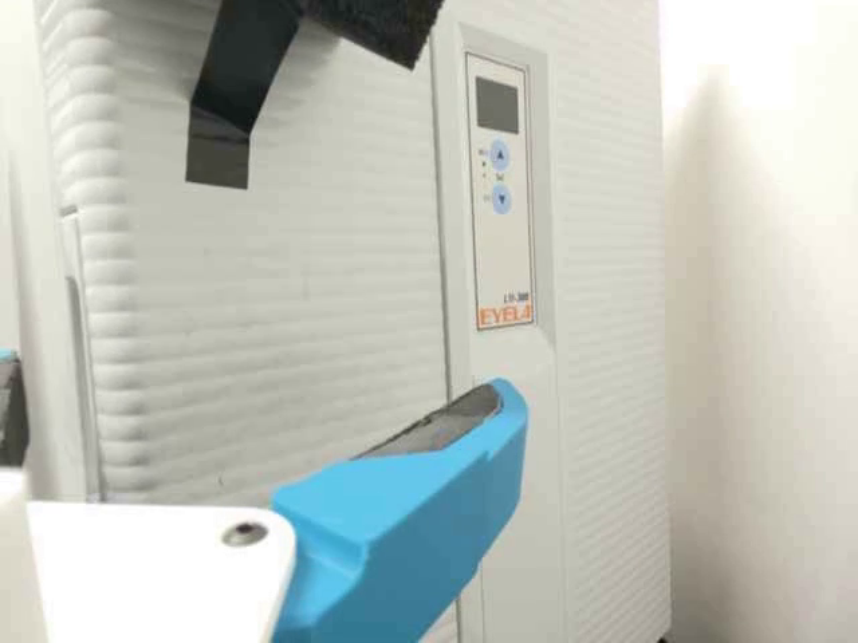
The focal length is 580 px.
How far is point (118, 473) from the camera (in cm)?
15.5
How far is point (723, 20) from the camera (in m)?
0.339
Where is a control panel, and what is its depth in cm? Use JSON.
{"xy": [504, 255], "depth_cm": 23.6}
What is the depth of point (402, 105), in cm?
20.3
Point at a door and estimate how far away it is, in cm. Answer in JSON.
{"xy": [296, 308], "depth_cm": 18.1}
